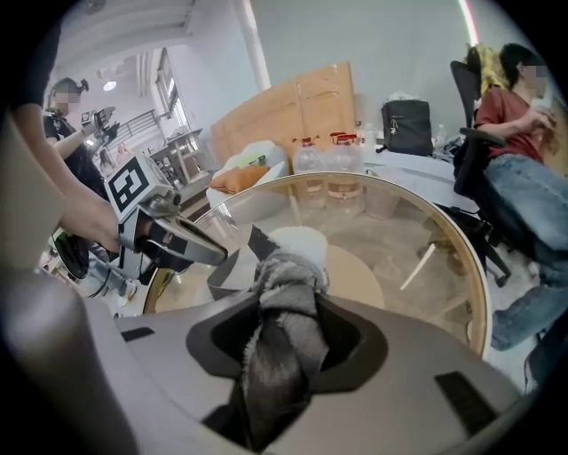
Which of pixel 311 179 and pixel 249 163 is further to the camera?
pixel 249 163

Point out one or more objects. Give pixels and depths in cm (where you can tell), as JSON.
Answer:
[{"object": "black bag", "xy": [406, 125]}, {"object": "cloth", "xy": [287, 319]}, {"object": "plate", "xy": [357, 277], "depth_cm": 39.1}]

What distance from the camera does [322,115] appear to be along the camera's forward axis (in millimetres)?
884

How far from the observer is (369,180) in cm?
33.9

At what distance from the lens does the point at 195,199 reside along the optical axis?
5.679ft

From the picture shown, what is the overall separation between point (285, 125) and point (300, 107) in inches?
9.19

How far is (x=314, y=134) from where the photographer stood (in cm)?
101.9

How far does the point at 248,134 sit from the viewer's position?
147.1 centimetres

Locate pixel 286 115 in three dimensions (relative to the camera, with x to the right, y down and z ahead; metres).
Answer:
(0.025, -1.074, 1.076)

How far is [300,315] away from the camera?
0.078 m

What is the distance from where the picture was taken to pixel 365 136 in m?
0.893

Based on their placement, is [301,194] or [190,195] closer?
[301,194]

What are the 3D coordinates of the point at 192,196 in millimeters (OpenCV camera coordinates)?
(-1323, -443, 1701)

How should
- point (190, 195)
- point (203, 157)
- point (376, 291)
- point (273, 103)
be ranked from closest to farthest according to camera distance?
point (376, 291) < point (273, 103) < point (190, 195) < point (203, 157)

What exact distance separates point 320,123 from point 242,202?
39.96 inches

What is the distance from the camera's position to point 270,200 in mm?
480

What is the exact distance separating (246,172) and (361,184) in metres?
1.023

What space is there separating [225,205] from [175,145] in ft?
8.068
